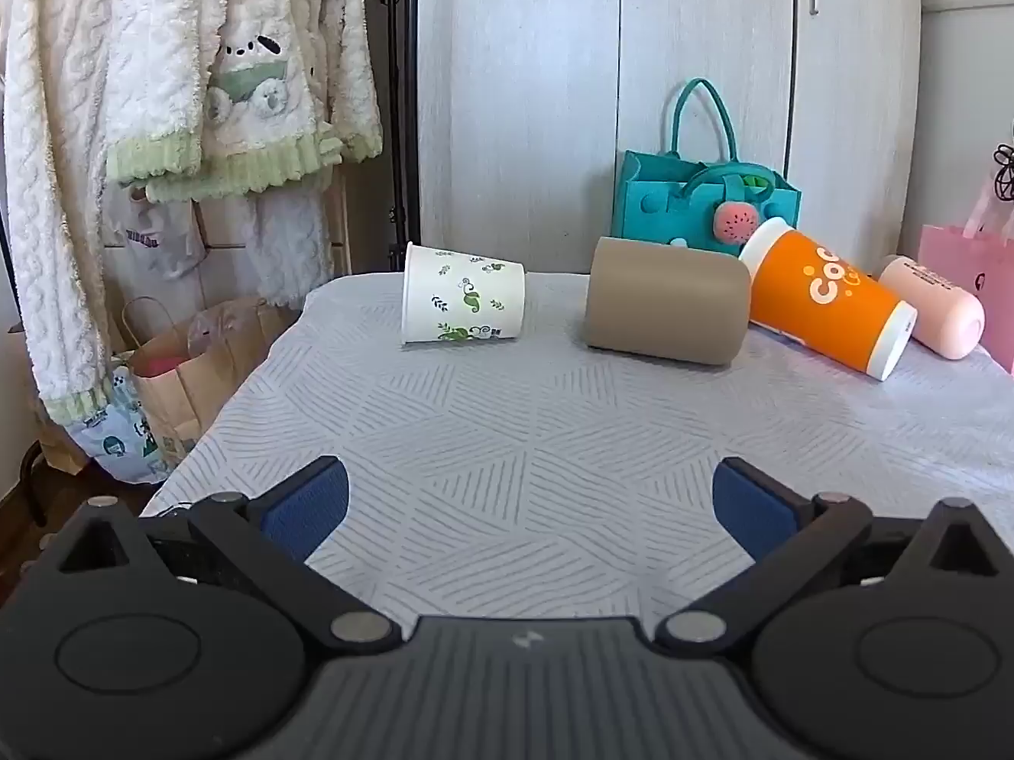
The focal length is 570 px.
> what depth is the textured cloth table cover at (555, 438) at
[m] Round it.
0.30 m
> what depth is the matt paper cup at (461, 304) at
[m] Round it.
0.37 m
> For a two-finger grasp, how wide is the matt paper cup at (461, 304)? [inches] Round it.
3 in
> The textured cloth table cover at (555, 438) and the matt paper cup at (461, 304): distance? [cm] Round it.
12 cm
